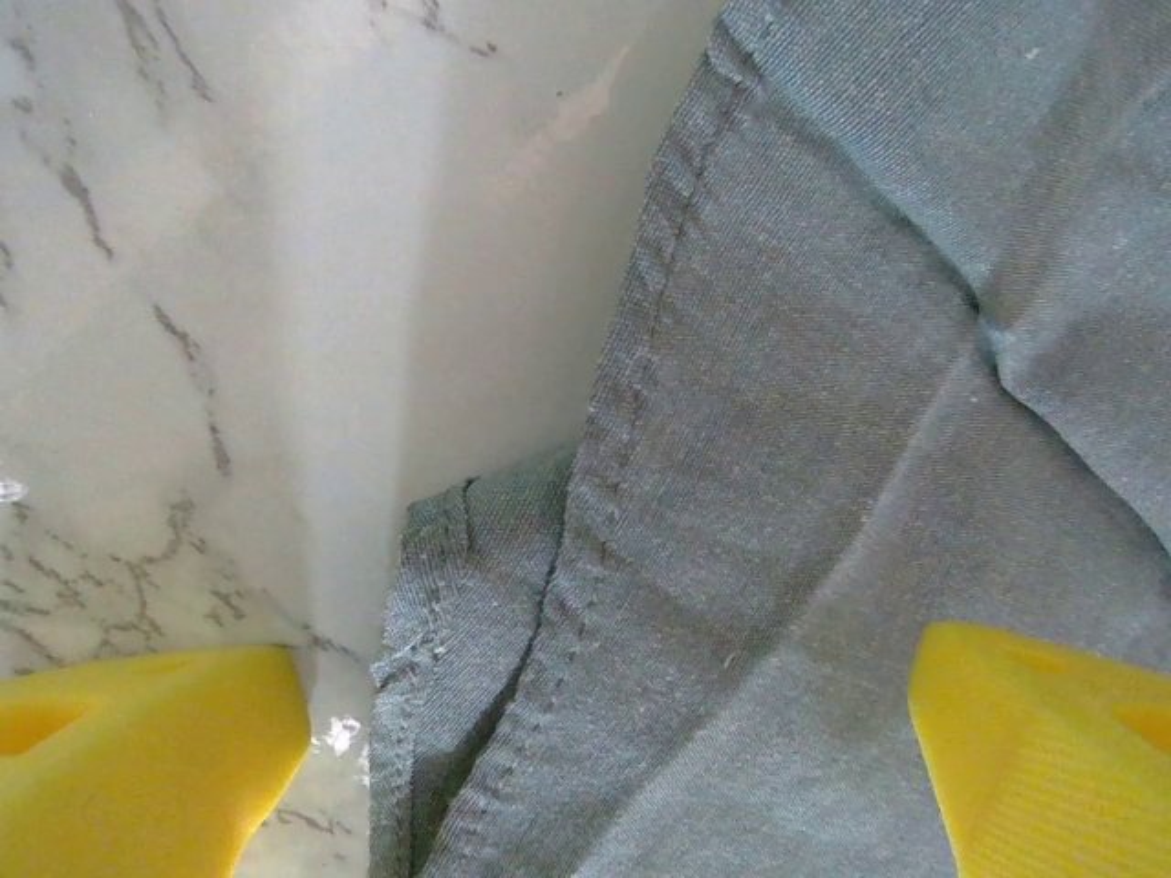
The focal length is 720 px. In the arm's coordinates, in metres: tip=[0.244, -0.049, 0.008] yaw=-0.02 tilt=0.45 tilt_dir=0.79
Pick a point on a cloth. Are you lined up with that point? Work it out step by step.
Cloth: at (880, 419)
Where the gripper would land: (590, 658)
Error right in the image ≈ 0.041 m
Error up in the image ≈ 0.031 m
Image right, in the arm's axes = (cos(yaw), sin(yaw)) = (cos(-0.02), sin(-0.02)) = (1.000, -0.020)
Image up, in the arm's axes = (-sin(yaw), cos(yaw)) = (0.020, 1.000)
Move = error right × image right + error up × image up = 0.041 × (1.000, -0.020) + 0.031 × (0.020, 1.000) = (0.042, 0.030) m
Target = tip + move = (0.244, -0.049) + (0.042, 0.030) = (0.286, -0.019) m
Length of the move = √(0.042² + 0.030²) = 0.052 m
Lined up (within 0.02 m)? 0.052 ≥ 0.02, so no
